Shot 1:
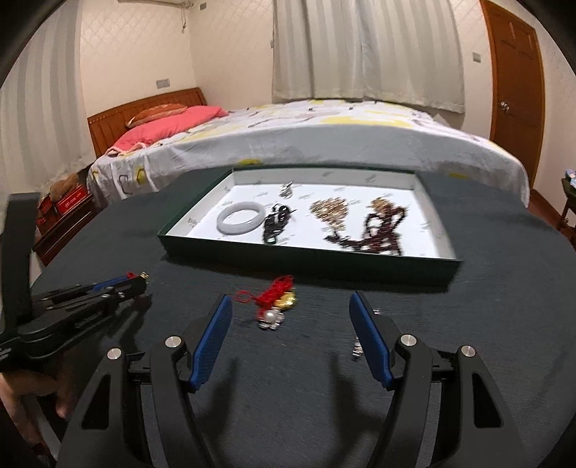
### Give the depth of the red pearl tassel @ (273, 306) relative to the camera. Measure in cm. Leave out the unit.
17.7

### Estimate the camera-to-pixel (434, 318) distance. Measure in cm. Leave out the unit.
14.9

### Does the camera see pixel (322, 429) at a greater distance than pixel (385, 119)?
No

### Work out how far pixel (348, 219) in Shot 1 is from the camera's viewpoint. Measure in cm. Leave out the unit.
26.9

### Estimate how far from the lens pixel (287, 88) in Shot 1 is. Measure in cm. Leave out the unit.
157.5

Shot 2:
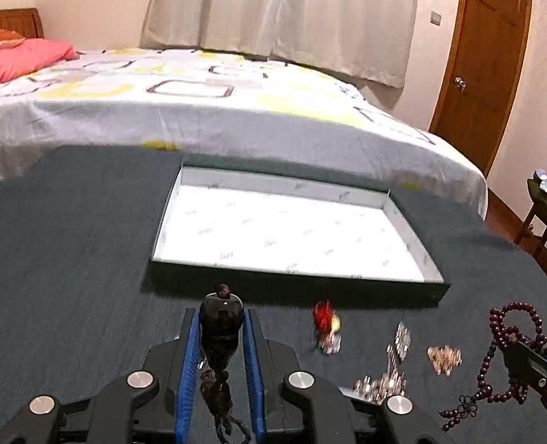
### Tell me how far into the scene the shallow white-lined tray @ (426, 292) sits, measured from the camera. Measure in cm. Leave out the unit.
32.6

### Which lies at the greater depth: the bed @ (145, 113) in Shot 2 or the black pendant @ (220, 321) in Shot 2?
bed

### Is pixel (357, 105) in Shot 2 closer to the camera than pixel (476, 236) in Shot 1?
No

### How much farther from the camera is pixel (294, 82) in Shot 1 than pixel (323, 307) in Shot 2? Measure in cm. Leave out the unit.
123.5

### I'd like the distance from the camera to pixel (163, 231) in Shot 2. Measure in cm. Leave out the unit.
32.7

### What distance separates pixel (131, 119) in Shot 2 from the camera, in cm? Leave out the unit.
59.9

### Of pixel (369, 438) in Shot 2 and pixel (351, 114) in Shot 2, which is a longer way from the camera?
pixel (351, 114) in Shot 2

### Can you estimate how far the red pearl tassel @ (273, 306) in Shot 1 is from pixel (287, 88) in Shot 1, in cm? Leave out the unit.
196.2

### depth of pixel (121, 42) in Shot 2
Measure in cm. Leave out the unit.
166.6

